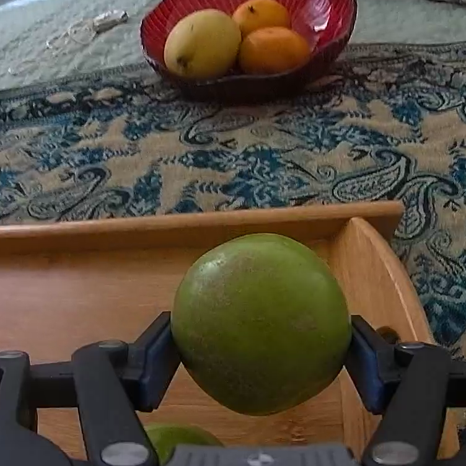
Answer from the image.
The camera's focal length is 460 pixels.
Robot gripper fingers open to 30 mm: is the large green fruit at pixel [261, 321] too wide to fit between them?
Yes
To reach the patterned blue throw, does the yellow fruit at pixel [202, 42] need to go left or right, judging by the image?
Right
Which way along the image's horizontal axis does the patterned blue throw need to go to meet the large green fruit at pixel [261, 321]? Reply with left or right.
Left
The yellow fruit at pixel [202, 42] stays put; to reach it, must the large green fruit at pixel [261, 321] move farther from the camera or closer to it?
Farther
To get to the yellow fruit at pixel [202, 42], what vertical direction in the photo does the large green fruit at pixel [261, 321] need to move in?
Up
